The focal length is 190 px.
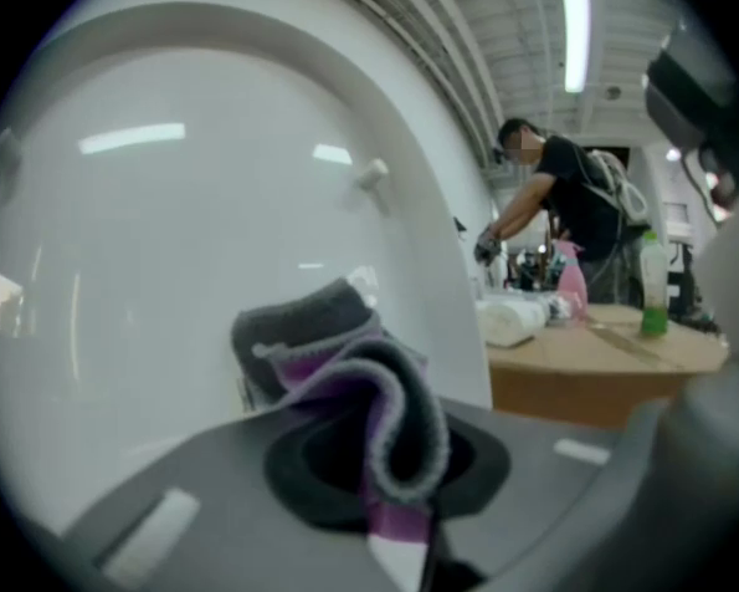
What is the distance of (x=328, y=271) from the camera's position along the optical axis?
111 millimetres

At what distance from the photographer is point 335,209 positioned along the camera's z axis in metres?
0.12

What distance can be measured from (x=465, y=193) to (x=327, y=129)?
175.4cm

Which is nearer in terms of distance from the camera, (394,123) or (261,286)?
(261,286)

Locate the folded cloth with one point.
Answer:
(353, 383)

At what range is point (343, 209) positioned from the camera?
121 mm

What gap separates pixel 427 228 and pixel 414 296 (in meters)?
0.06

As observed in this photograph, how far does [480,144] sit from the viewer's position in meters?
1.81

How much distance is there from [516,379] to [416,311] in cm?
12.7

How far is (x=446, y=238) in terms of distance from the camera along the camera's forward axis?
0.461 ft

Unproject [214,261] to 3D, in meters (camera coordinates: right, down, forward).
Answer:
(-0.072, -0.016, 0.073)

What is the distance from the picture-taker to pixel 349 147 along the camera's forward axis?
129mm

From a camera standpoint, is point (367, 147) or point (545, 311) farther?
point (545, 311)

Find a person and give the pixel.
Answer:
(565, 215)

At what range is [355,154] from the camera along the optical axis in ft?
0.43

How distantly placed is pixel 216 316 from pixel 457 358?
0.17 meters

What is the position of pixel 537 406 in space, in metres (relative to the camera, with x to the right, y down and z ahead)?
(0.163, 0.109, 0.127)

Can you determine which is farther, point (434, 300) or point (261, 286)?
point (434, 300)

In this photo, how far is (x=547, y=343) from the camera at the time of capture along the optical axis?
19.7 centimetres

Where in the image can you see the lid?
(169, 240)
